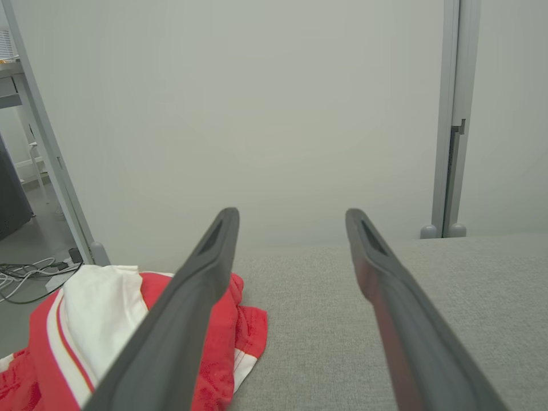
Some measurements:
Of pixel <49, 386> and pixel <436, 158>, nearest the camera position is pixel <49, 386>.
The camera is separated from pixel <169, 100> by 67.9 cm.
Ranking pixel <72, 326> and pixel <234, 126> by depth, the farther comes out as pixel <234, 126>.
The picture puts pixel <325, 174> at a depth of 68.1 cm.
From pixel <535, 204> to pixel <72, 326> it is 89.1 cm.
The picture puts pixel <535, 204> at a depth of 61.6 cm.
